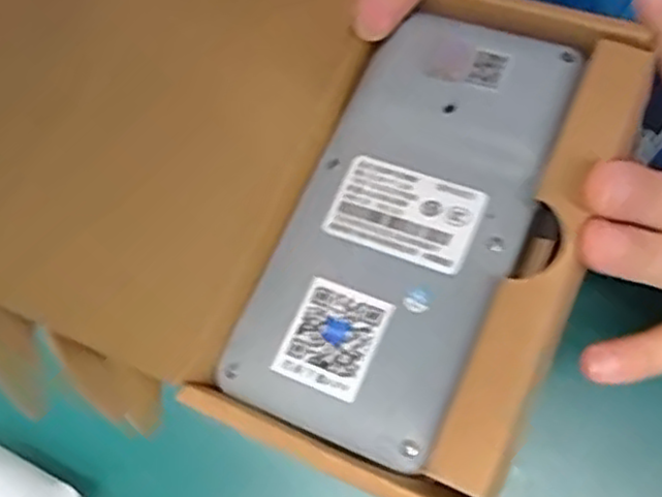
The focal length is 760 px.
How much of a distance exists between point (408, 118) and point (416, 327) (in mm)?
59

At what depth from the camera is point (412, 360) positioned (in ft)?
0.614

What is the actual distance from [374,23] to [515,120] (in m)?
0.048

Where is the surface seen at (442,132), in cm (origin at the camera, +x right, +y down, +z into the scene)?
(3.0, -3.1, 20.5)

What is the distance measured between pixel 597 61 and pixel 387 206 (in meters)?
0.067

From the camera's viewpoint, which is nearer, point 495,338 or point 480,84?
point 495,338

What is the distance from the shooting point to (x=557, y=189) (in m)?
0.184

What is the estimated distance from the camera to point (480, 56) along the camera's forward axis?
0.207 meters

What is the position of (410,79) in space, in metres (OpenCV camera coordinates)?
(0.022, -0.047, 0.211)

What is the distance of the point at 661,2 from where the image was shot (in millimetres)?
197

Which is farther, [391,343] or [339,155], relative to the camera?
[339,155]

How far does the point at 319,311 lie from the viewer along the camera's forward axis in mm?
198

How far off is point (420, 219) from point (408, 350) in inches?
1.39

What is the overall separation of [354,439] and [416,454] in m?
0.015

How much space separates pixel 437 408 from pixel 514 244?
0.152 feet

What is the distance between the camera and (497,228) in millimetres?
194

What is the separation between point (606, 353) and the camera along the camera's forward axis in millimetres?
198

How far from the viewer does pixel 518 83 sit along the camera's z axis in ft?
0.663

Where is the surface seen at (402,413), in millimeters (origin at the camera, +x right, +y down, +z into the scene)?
(17, 40, 183)

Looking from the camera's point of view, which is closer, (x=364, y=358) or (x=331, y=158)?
(x=364, y=358)

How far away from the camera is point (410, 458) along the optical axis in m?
0.179
